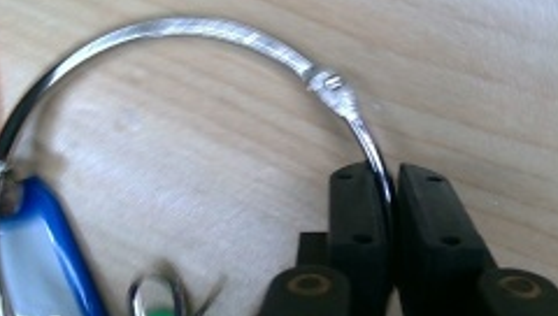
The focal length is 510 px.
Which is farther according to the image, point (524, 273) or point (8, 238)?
point (8, 238)

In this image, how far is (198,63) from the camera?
0.113 meters

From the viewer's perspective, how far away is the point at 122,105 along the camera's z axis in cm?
11.6

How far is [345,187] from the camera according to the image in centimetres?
8.8

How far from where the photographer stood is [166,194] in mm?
117

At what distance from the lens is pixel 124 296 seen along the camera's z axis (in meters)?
0.120

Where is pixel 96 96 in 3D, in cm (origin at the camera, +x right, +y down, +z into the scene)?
(-3.9, -1.3, 11.7)

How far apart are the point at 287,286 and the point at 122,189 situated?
0.198ft

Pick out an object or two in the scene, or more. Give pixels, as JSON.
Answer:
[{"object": "large silver key ring", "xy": [201, 38]}]

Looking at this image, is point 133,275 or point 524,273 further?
point 133,275

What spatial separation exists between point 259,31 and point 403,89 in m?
0.033

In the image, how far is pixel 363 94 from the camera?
0.109 metres

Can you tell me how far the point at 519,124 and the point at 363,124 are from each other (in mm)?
34

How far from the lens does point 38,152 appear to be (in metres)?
0.120

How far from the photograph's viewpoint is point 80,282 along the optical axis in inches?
4.71

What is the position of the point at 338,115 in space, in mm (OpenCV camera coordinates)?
(13, -9, 109)

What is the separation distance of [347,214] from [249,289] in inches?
1.79
